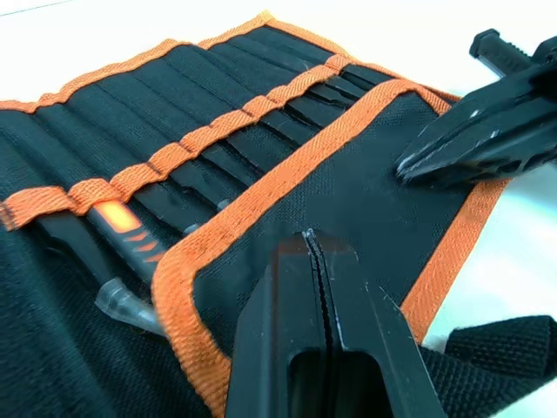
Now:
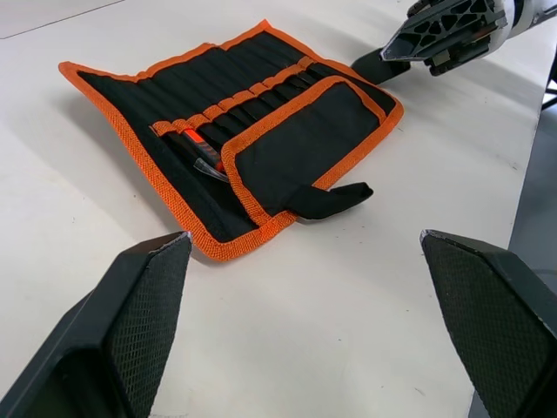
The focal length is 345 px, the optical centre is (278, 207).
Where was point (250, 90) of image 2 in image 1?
[244, 109]
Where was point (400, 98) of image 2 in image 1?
hidden
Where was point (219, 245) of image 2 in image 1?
out of view
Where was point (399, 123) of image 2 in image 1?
hidden
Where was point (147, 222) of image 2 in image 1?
out of view
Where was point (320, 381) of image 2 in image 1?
out of view
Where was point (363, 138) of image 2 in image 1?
[468, 188]
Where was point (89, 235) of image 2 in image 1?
out of view
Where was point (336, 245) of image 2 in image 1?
out of view
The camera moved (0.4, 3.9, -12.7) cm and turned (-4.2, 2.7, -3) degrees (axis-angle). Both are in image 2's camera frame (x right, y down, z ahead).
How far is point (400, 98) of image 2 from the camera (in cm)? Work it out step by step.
Match in image 1: hidden, so can't triangulate
Depth ≈ 31.5 cm
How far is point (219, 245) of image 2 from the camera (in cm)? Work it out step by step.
Match in image 1: out of view, so can't triangulate
Depth ≈ 18.3 cm
